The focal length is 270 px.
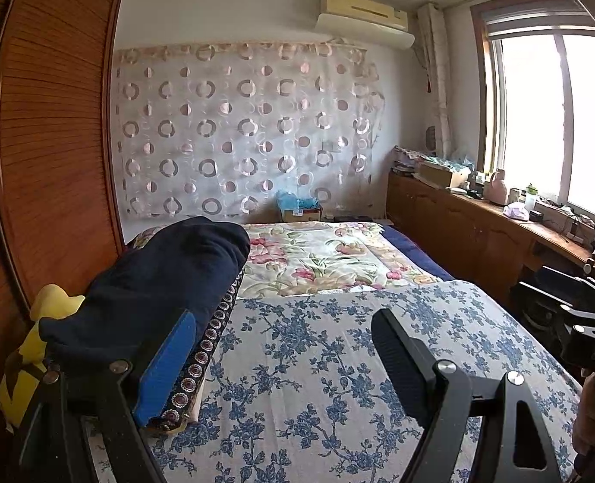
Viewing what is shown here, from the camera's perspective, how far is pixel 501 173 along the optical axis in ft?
4.22

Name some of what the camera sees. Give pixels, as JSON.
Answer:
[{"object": "dark navy garment", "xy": [160, 287]}]

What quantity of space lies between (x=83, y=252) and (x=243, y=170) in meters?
1.36

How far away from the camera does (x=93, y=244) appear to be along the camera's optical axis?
0.77 m

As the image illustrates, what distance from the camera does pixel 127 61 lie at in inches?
52.47

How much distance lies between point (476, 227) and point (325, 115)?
1.32 meters

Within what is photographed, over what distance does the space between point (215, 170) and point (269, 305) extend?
166.1 cm

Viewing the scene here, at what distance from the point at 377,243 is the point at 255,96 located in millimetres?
1321

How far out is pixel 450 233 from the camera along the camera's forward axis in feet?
5.06

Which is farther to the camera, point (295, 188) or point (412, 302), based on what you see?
point (295, 188)

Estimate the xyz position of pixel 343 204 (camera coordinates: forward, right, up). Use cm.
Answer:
(214.9, 37.8, 30.1)

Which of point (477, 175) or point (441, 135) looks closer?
point (477, 175)

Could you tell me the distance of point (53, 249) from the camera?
1.694 ft

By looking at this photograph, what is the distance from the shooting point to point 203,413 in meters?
0.22

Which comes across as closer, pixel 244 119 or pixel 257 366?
pixel 257 366

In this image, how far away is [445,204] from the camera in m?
1.56

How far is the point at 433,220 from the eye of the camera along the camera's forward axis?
1.68 m

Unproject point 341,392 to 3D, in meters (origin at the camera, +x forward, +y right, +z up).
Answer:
(0.252, 0.050, -0.163)
